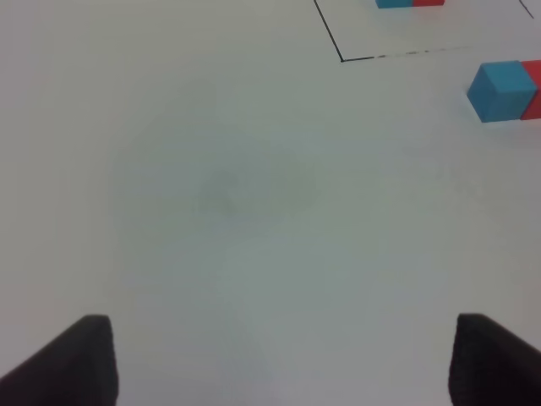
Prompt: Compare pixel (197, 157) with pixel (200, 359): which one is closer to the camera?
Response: Pixel (200, 359)

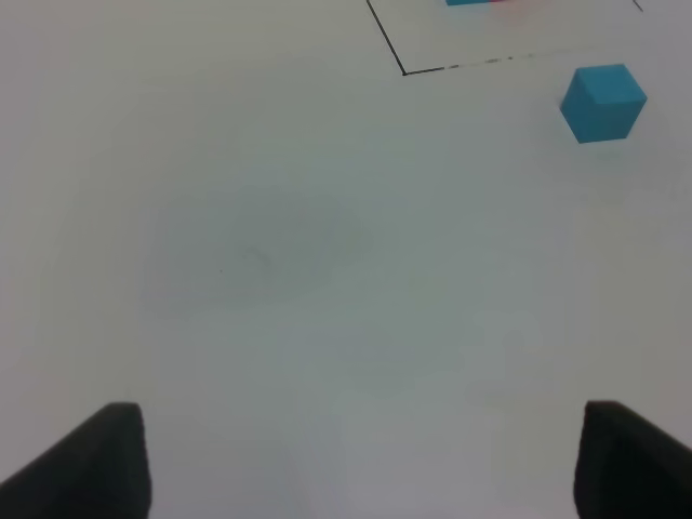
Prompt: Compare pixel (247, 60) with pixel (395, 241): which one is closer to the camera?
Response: Pixel (395, 241)

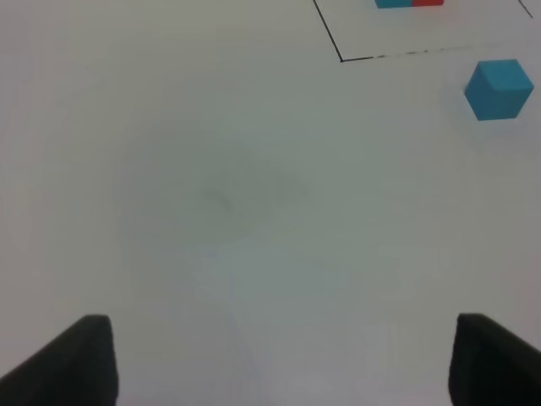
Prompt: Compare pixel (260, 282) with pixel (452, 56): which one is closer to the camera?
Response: Pixel (260, 282)

